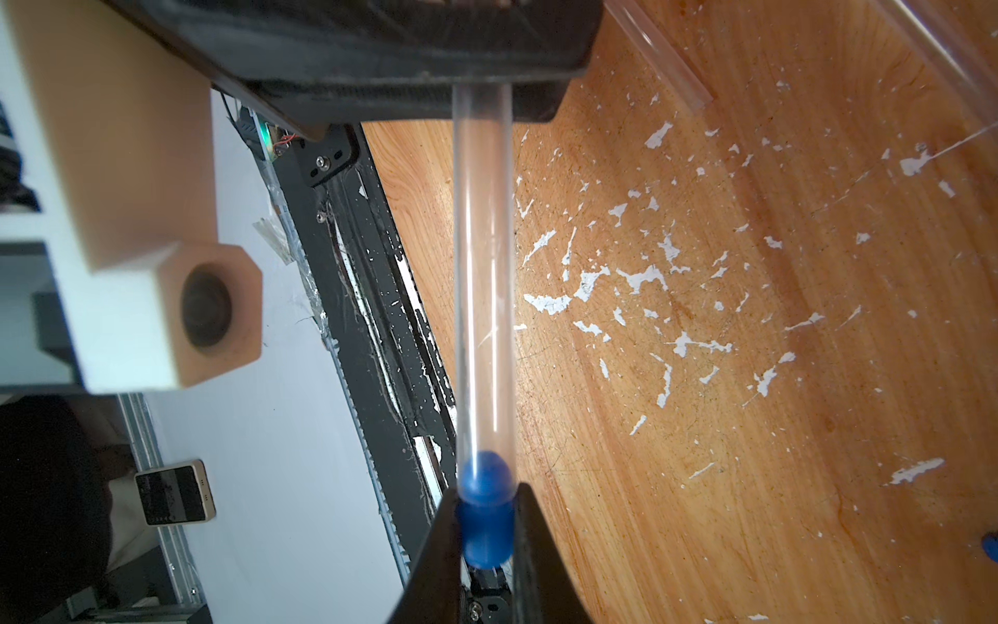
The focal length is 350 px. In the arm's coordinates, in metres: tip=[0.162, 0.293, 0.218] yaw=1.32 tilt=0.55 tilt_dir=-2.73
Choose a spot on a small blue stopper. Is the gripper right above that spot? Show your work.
Small blue stopper: at (486, 532)
Spot straight below the gripper: (490, 503)
Gap right in the picture ≈ 0.005 m
Gap up in the picture ≈ 0.002 m
Picture right, in the arm's axes = (cos(yaw), sin(yaw)) = (cos(1.32), sin(1.32)) = (0.248, 0.969)
Picture up, in the arm's axes = (-sin(yaw), cos(yaw)) = (-0.969, 0.248)
Move = gap right × picture right + gap up × picture up = 0.005 × (0.248, 0.969) + 0.002 × (-0.969, 0.248) = (-0.001, 0.005) m
New position = tip + move = (0.162, 0.293) + (-0.001, 0.005) = (0.161, 0.298) m
Length of the move = √((-0.001)² + 0.005²) = 0.005 m
Lined up (within 0.02 m)? 0.005 < 0.02, so yes
